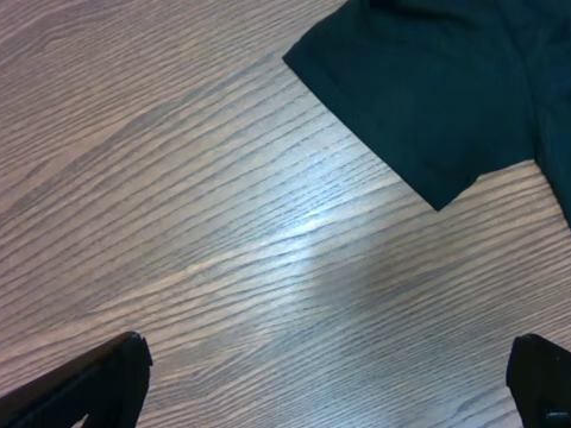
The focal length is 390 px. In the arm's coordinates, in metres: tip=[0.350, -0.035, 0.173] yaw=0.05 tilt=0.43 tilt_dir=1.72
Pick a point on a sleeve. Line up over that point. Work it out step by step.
Sleeve: at (409, 64)
Spot straight below the gripper: (341, 260)
Error right in the image ≈ 0.048 m
Error up in the image ≈ 0.139 m
Image right, in the arm's axes = (cos(yaw), sin(yaw)) = (cos(0.05), sin(0.05)) = (0.999, 0.050)
Image up, in the arm's axes = (-sin(yaw), cos(yaw)) = (-0.050, 0.999)
Move = error right × image right + error up × image up = 0.048 × (0.999, 0.050) + 0.139 × (-0.050, 0.999) = (0.041, 0.141) m
Target = tip + move = (0.350, -0.035) + (0.041, 0.141) = (0.391, 0.106) m
Distance to move = √(0.041² + 0.141²) = 0.147 m
Lined up already (within 0.02 m)? 0.147 ≥ 0.02, so no
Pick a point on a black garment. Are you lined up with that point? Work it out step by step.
Black garment: at (476, 85)
Spot straight below the gripper: (341, 260)
Error right in the image ≈ 0.094 m
Error up in the image ≈ 0.124 m
Image right, in the arm's axes = (cos(yaw), sin(yaw)) = (cos(0.05), sin(0.05)) = (0.999, 0.050)
Image up, in the arm's axes = (-sin(yaw), cos(yaw)) = (-0.050, 0.999)
Move = error right × image right + error up × image up = 0.094 × (0.999, 0.050) + 0.124 × (-0.050, 0.999) = (0.088, 0.129) m
Target = tip + move = (0.350, -0.035) + (0.088, 0.129) = (0.438, 0.094) m
Distance to move = √(0.088² + 0.129²) = 0.156 m
Lined up (within 0.02 m)? 0.156 ≥ 0.02, so no
